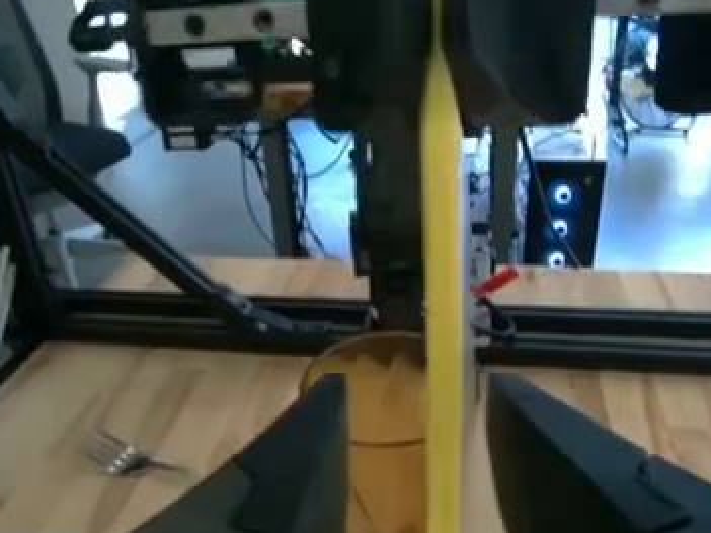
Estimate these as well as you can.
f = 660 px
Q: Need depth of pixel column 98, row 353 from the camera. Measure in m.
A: about 0.644 metres
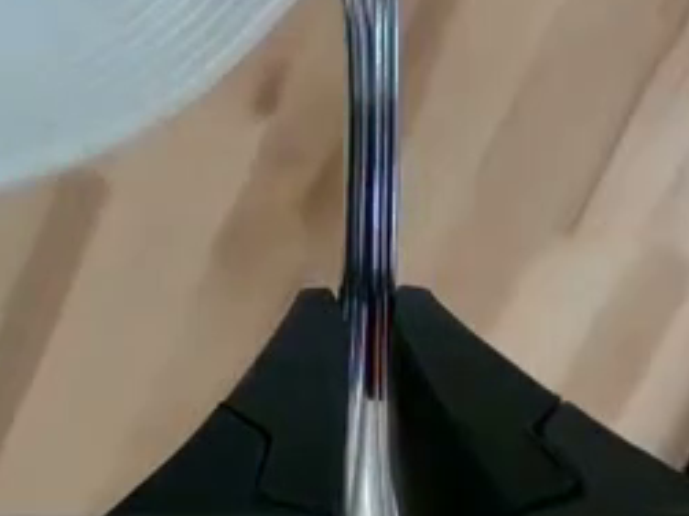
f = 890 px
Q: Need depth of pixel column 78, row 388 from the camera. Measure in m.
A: about 0.346 metres
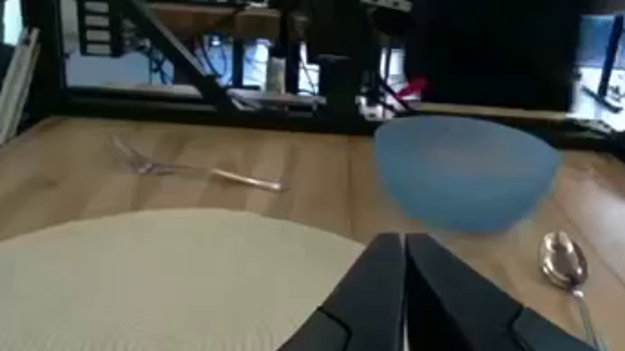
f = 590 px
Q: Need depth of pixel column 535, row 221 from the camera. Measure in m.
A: about 0.547 metres
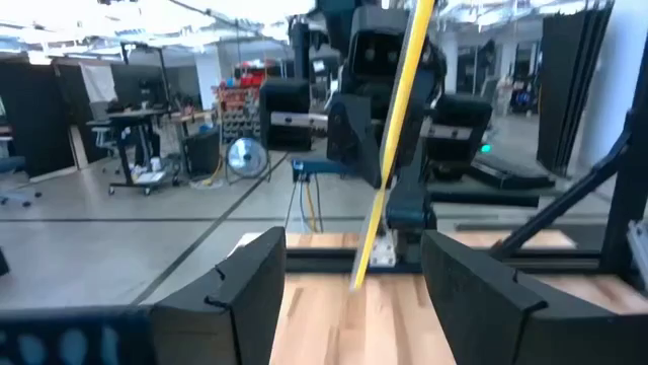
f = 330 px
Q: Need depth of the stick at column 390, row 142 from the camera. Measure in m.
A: about 0.206 metres
